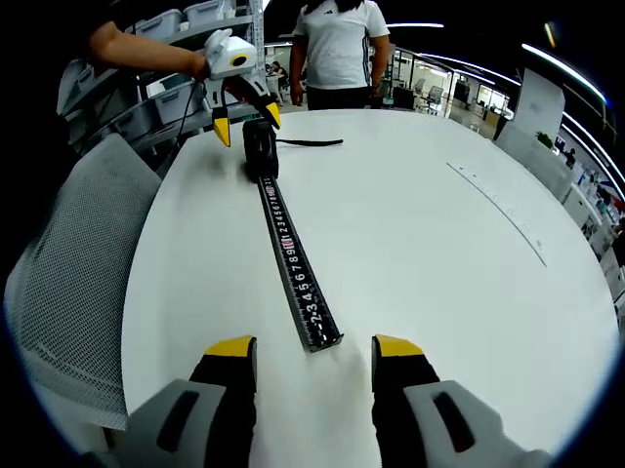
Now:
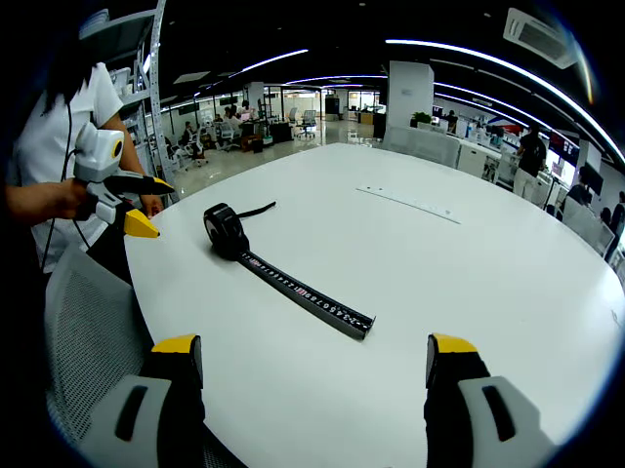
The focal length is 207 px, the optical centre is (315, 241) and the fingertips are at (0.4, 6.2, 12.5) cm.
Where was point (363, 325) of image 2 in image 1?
[324, 334]
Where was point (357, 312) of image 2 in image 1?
[329, 311]
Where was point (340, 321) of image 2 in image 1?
[298, 310]
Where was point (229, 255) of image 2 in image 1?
[252, 175]
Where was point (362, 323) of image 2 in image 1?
[324, 330]
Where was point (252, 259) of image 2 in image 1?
[270, 187]
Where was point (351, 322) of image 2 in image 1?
[311, 318]
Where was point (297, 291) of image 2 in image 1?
[283, 240]
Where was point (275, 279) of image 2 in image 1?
[273, 216]
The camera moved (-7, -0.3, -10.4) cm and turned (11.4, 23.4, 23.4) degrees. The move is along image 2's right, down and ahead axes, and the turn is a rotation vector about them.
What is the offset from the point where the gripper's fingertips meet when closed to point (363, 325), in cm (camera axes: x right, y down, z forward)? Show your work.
Same point in image 1: (324, 334)
Lens distortion: small
Without the rotation = (324, 334) rotated by (-11.4, -23.4, -23.4) degrees = (287, 397)
Parallax in x = 287 - 363 = -76 px
Pixels from centre = 287 - 315 = -28 px
Depth = (focal length * move right - pixels from centre * move ahead) / parallax = (207 * (-7) - (-28) * (-10.4)) / (-76) = (-1449 - 291.2) / (-76) = -1740.2 / (-76) = 22.9 cm
Right of the camera ~ 5.7 cm
Down from the camera ~ 10.1 cm
Offset = (right, down, depth) - fingertips = (5.7, 10.1, 22.9) - (0.4, 6.2, 12.5) = (5.3, 3.9, 10.4) cm
Between the fingers? no
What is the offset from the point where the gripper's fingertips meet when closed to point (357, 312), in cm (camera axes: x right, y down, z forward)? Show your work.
Same point in image 1: (329, 311)
Lens distortion: small
Without the rotation = (329, 311) rotated by (-11.4, -23.4, -23.4) degrees = (282, 368)
Parallax in x = 282 - 357 = -75 px
Pixels from centre = 282 - 315 = -33 px
Depth = (focal length * move right - pixels from centre * move ahead) / parallax = (207 * (-7) - (-33) * (-10.4)) / (-75) = (-1449 - 343.2) / (-75) = -1792.2 / (-75) = 23.9 cm
Right of the camera ~ 5.1 cm
Down from the camera ~ 8.7 cm
Offset = (right, down, depth) - fingertips = (5.1, 8.7, 23.9) - (0.4, 6.2, 12.5) = (4.7, 2.5, 11.4) cm
Between the fingers? no
